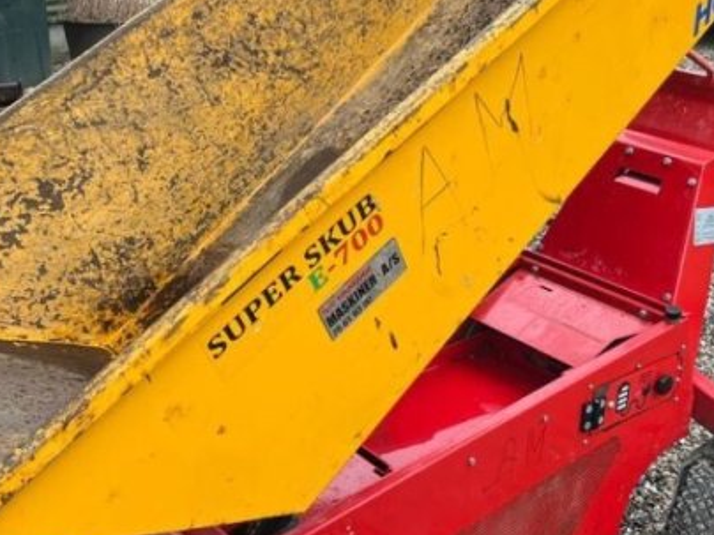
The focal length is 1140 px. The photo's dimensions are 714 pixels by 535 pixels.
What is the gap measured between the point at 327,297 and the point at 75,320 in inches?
46.4

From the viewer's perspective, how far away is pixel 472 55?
2.16 meters

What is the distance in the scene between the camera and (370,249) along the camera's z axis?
2171 mm

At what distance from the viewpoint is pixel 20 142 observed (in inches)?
116

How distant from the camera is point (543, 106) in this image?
237 centimetres

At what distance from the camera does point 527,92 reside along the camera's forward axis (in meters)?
2.33

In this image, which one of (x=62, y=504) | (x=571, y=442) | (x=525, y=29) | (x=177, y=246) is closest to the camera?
(x=62, y=504)

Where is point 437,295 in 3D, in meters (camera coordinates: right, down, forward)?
(0.16, 0.06, 2.32)

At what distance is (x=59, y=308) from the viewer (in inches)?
121

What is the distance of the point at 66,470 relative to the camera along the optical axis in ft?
6.10

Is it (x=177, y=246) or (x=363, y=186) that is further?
(x=177, y=246)

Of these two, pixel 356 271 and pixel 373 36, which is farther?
pixel 373 36

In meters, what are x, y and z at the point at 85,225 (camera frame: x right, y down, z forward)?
(-0.72, -0.11, 3.07)

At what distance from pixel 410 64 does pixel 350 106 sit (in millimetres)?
245

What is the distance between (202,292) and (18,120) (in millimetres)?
1242

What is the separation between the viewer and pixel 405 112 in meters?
2.10

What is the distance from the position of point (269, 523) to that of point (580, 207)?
1.31 m

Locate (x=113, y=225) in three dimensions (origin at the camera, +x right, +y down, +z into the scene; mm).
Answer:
(-661, -115, 3129)

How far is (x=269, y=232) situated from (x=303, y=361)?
0.27m

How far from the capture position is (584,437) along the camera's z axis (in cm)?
276

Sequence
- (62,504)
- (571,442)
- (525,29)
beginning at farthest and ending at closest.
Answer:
(571,442) → (525,29) → (62,504)

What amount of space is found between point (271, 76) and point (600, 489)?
1.51 meters

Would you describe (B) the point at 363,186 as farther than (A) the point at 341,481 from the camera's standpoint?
No
